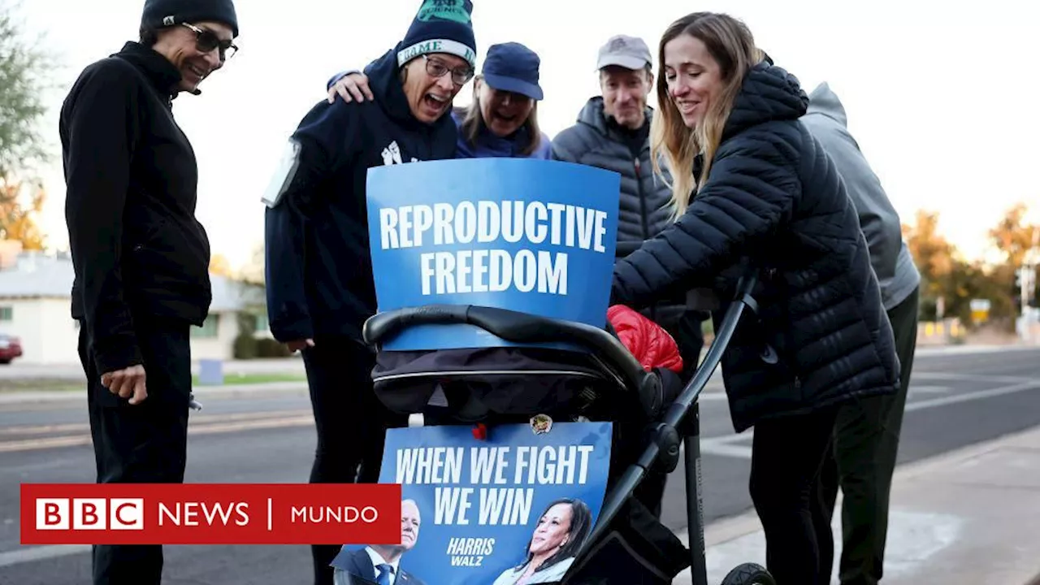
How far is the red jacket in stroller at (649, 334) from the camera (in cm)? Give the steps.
Edges: (616, 305), (676, 373)
Physical size ≈ 22.0 cm
Apparent size = √((676 − 616)² + (373 − 305)²) = 91 px
Focal length ≈ 1140 px
Distance = focal length × physical size ÷ apparent size = 1140 × 22.0 ÷ 91 = 275.6 cm
